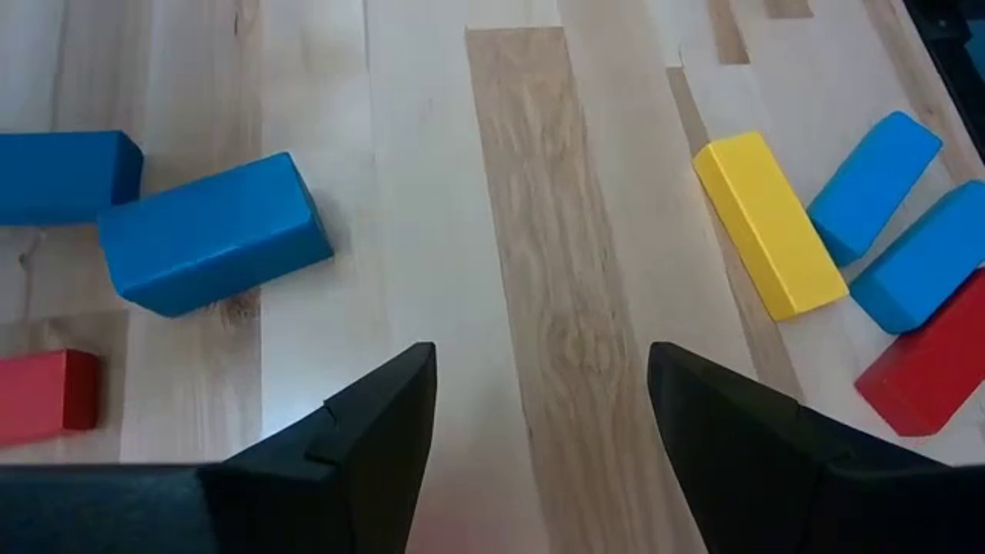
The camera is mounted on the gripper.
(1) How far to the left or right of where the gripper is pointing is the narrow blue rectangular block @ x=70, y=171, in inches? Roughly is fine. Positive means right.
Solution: -6
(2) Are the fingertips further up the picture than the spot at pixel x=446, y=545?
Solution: yes
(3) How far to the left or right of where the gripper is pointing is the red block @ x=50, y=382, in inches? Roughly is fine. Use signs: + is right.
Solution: -6
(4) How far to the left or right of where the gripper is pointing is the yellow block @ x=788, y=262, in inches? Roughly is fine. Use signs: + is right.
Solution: 4
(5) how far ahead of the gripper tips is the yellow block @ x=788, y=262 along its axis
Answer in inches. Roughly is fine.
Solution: 3
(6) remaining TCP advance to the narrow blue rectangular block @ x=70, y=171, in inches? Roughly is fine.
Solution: 3
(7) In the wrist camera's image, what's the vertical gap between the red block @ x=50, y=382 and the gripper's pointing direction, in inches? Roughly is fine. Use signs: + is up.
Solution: -1
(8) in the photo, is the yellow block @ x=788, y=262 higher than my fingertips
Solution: yes
